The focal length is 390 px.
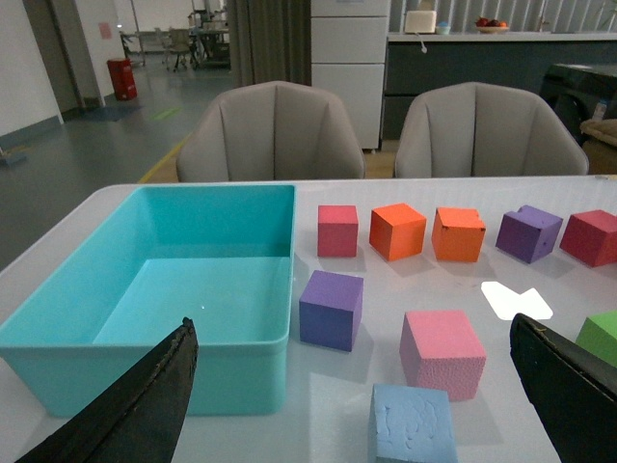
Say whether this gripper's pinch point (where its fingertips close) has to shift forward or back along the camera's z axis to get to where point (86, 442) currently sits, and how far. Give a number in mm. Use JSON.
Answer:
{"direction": "back", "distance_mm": 40}

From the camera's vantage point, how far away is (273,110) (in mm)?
1002

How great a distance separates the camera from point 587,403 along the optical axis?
2.97 inches

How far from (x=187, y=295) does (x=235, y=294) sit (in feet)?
0.209

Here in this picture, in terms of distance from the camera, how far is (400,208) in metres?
0.582

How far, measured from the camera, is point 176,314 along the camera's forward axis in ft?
1.553

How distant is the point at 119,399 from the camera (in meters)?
0.071

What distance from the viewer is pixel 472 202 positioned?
0.753m

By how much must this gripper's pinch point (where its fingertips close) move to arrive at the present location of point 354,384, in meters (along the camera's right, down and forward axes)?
(0.037, 0.126, 0.282)

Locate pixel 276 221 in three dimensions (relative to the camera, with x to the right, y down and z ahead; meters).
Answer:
(-0.049, -0.024, 0.588)

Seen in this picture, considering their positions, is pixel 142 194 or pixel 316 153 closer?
pixel 142 194

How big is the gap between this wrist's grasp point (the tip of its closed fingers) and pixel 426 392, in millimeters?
241

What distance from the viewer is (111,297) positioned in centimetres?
47.6

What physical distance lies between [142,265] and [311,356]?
0.983 ft

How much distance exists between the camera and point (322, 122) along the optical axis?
3.193ft

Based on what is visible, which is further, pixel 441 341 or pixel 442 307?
pixel 442 307

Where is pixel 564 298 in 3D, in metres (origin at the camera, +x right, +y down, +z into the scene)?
(0.332, 0.080, 0.494)

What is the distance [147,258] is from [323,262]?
264 mm

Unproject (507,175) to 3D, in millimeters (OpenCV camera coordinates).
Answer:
(540, -168, 1036)

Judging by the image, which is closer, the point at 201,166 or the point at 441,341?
the point at 441,341

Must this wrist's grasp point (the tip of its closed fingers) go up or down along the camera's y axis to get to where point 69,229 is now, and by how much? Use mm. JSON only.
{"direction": "up", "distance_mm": 36}

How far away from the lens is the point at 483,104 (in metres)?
1.029

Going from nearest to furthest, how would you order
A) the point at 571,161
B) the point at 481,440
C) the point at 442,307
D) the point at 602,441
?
1. the point at 602,441
2. the point at 481,440
3. the point at 442,307
4. the point at 571,161

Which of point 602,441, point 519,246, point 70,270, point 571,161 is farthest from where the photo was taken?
point 571,161

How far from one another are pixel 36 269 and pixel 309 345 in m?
0.435

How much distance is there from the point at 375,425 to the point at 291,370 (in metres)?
0.131

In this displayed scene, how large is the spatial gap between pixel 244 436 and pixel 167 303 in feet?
0.723
